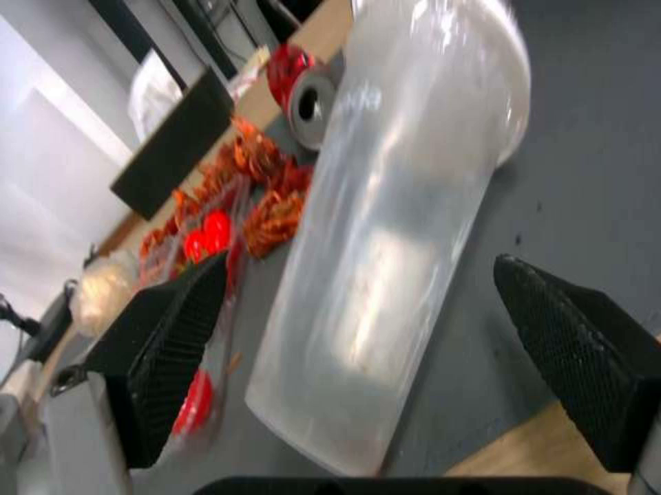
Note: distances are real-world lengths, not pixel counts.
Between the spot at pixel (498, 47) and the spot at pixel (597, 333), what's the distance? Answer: 9.1 cm
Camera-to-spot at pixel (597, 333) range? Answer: 7.8 cm
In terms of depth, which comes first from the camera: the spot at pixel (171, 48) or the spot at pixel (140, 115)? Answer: The spot at pixel (140, 115)
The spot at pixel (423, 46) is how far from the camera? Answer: 13.0 cm
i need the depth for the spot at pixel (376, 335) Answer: 13.0 cm
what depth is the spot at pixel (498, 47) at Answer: 13.1 cm
